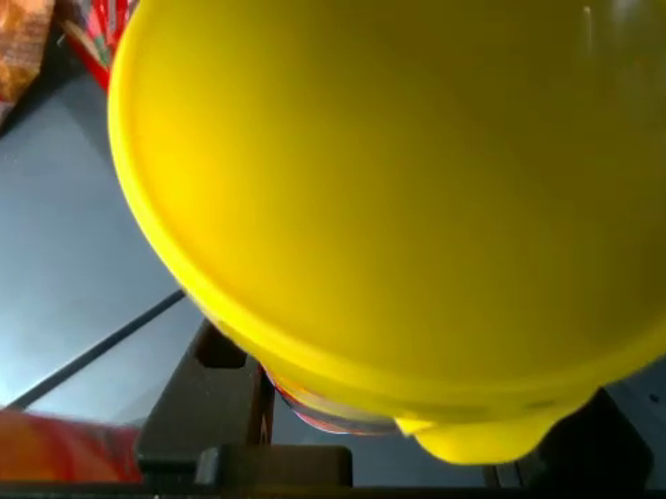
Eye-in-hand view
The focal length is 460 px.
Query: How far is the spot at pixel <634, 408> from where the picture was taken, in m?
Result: 0.254 meters
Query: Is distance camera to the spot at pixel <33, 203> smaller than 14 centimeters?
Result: no
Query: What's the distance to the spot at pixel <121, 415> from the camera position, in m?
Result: 0.246 meters
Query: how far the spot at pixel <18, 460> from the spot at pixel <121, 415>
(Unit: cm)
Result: 12.7 centimeters
